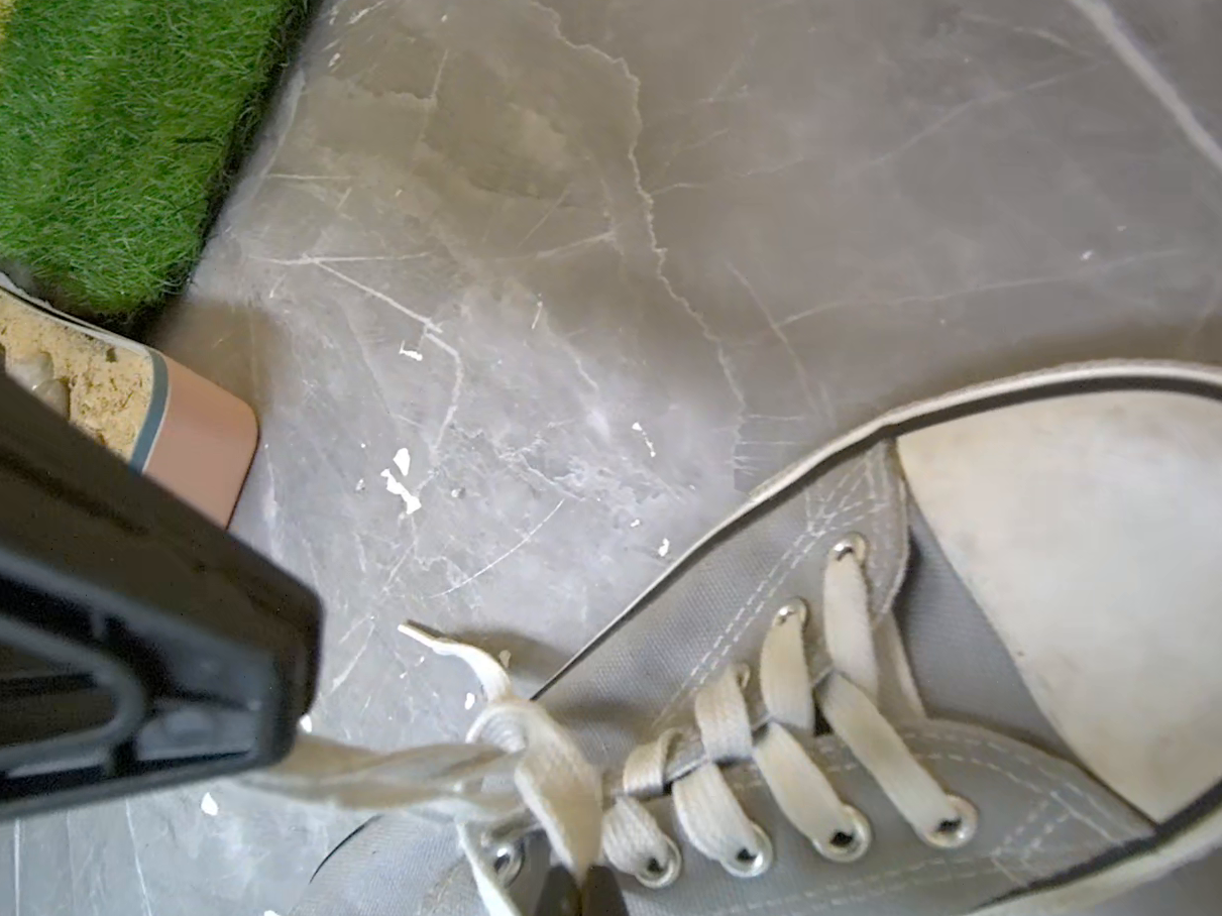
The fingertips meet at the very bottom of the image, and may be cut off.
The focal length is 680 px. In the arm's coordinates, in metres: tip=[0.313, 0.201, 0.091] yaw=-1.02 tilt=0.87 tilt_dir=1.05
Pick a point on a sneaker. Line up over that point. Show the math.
Sneaker: at (866, 911)
Going straight down, the gripper lands at: (664, 857)
Gap right in the image ≈ 0.032 m
Gap up in the image ≈ -0.007 m
Image right, in the arm's axes = (cos(yaw), sin(yaw)) = (cos(-1.02), sin(-1.02)) = (0.523, -0.852)
Image up, in the arm's axes = (-sin(yaw), cos(yaw)) = (0.852, 0.523)
Move = gap right × image right + gap up × image up = 0.032 × (0.523, -0.852) + (-0.007) × (0.852, 0.523) = (0.011, -0.031) m
Goal = tip + move = (0.313, 0.201) + (0.011, -0.031) = (0.324, 0.170) m
Length of the move = √(0.011² + (-0.031)²) = 0.033 m
Lined up already (within 0.02 m)? 0.033 ≥ 0.02, so no
